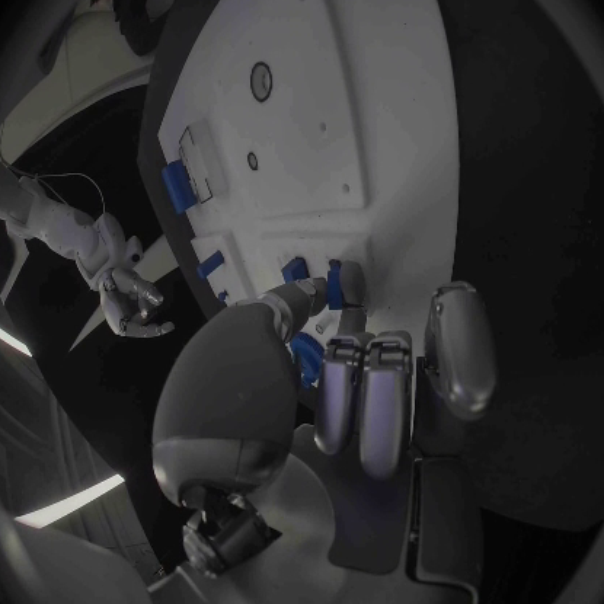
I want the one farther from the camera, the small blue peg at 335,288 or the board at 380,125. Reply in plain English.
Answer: I'd go with the small blue peg.
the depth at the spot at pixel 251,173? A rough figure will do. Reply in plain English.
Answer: Estimated at 147 millimetres.
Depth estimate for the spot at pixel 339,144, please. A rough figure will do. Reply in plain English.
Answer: Roughly 90 millimetres.
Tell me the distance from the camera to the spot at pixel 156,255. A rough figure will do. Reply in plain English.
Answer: 1180 millimetres.
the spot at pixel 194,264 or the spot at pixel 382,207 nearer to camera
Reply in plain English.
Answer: Looks like the spot at pixel 382,207.
